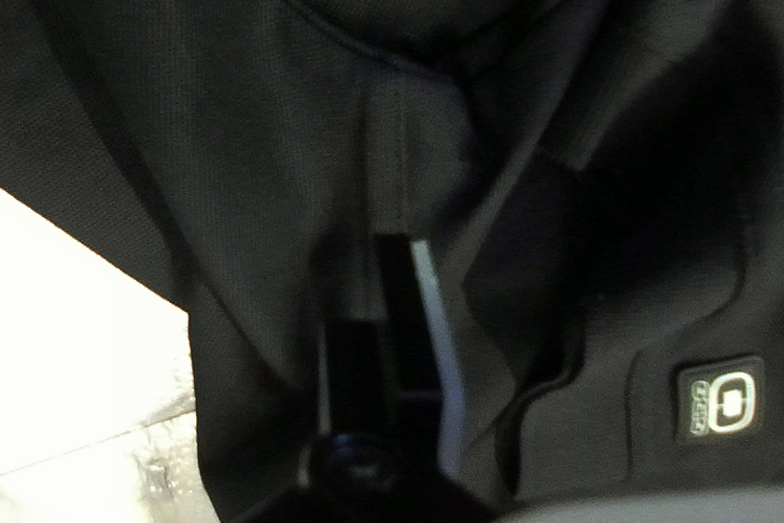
[request] How do the small logo and the dark cloth at pixel (678,29) compare, which is closer to the camera?
[reply] the dark cloth
[request] For a 50 mm opening, is the small logo narrow enough?
[reply] yes
